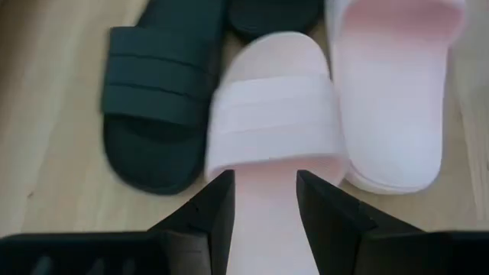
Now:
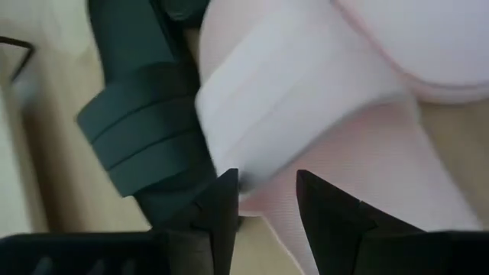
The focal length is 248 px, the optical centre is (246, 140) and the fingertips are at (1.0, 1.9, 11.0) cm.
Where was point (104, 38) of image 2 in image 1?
out of view
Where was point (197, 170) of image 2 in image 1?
[187, 131]
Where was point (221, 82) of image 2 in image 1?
[242, 93]
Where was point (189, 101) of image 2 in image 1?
[206, 80]
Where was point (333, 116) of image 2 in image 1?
[298, 150]
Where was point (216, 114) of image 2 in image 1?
[229, 110]
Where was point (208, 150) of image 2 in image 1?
[207, 125]
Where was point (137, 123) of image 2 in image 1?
[164, 69]
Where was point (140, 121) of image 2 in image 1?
[167, 70]
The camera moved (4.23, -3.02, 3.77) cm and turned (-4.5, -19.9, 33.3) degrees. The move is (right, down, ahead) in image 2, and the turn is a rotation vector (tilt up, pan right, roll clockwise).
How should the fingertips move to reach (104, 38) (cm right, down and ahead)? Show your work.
Match in image 1: out of view, so can't triangulate
Estimated depth: about 21.2 cm
Right of the camera: about -12.3 cm
Down from the camera: about -8.8 cm
From the fingertips = (right, down, depth) - fingertips = (-12.3, -8.8, 21.2) - (1.0, 1.9, 11.0) = (-13.3, -10.7, 10.2) cm
If I closed now, would that point be between the fingertips? no
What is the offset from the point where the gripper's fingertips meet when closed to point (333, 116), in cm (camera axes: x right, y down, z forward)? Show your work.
Match in image 1: (298, 150)
Lens distortion: small
Without the rotation = (298, 150) rotated by (4.5, 19.9, -33.3) degrees = (385, 70)
Disparity in x = 385 - 333 = 52 px
Pixels from centre = 385 - 246 = 139 px
Depth = (focal length * move right - pixels from centre * move ahead) / disparity = (248 * 4.23 - 139 * 3.77) / 52 = (1049.04 - 524.03) / 52 = 525.01 / 52 = 10.1 cm
Right of the camera = (x - centre x) * depth / focal length = (333 - 246) * 10.1 / 248 = 3.5 cm
Down from the camera = (y - centre y) * depth / focal length = (116 - 140) * 10.1 / 248 = -1.0 cm
From the fingertips = (right, down, depth) - fingertips = (3.5, -1.0, 10.1) - (1.0, 1.9, 11.0) = (2.5, -2.9, -0.9) cm
If I closed now, would that point be between the fingertips? no
